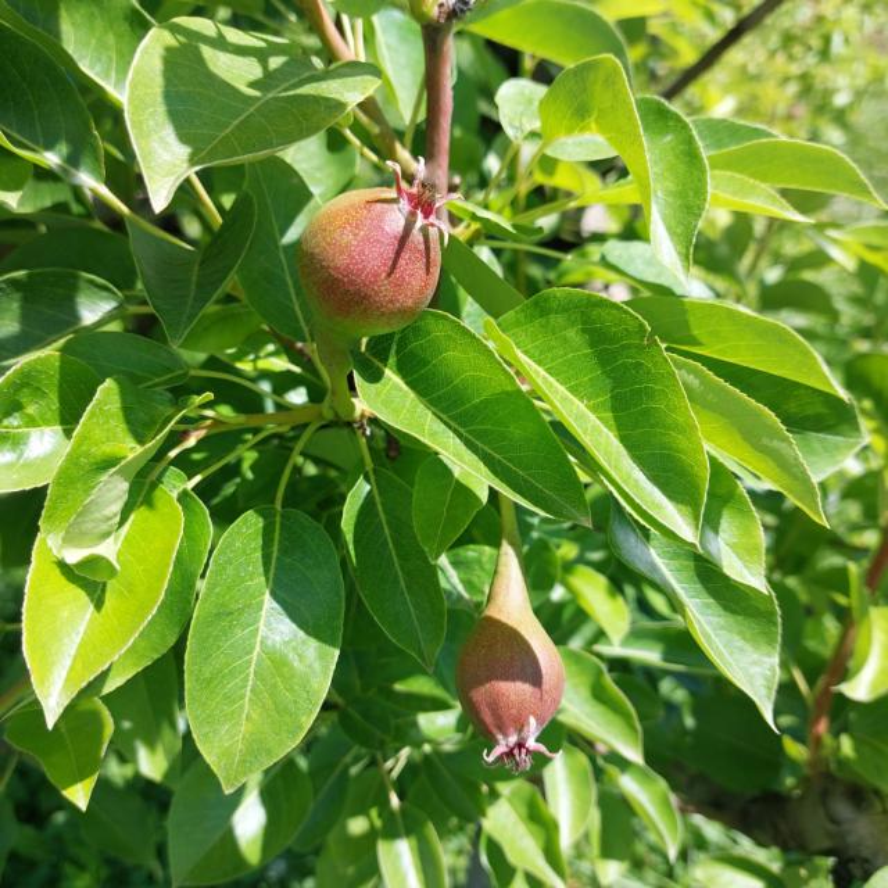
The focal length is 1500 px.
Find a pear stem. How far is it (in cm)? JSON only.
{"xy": [508, 566], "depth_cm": 33.0}
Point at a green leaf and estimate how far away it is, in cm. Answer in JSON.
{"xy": [262, 640], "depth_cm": 29.9}
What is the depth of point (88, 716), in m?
0.322
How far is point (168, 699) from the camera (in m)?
0.380
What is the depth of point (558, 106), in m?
0.314
